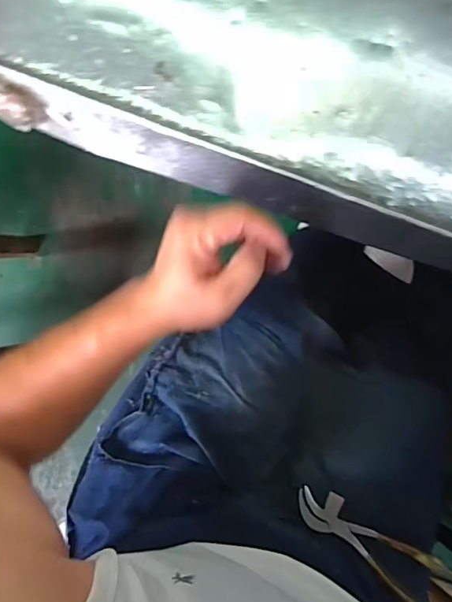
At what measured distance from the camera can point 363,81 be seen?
0.411m

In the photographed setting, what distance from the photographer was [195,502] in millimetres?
515

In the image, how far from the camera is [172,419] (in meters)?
0.550

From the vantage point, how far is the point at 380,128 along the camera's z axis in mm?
410

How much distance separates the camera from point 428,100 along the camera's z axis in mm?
401

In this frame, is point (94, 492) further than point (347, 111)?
Yes

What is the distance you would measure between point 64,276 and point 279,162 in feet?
2.845

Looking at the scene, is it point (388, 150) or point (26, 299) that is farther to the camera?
point (26, 299)

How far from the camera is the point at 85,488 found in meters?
0.522

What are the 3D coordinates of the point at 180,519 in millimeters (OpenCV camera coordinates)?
(-49, 235, 509)

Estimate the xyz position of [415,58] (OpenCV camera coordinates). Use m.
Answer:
(0.154, -0.196, 0.401)

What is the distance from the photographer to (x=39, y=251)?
1139 millimetres

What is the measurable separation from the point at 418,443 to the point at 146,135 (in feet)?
1.530

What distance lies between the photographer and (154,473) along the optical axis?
20.25 inches

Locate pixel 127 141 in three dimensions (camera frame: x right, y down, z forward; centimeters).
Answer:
(-8.8, -14.3, 43.7)

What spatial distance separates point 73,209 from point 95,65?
755 millimetres

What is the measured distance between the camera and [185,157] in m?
0.419

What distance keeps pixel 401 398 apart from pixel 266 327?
18.7 cm

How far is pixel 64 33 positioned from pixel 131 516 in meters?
0.465

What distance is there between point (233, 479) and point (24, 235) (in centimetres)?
84.3

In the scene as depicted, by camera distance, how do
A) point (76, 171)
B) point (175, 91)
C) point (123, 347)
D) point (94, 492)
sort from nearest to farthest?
1. point (123, 347)
2. point (175, 91)
3. point (94, 492)
4. point (76, 171)

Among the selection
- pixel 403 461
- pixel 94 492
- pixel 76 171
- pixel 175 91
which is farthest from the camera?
pixel 76 171

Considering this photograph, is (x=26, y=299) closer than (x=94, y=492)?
No
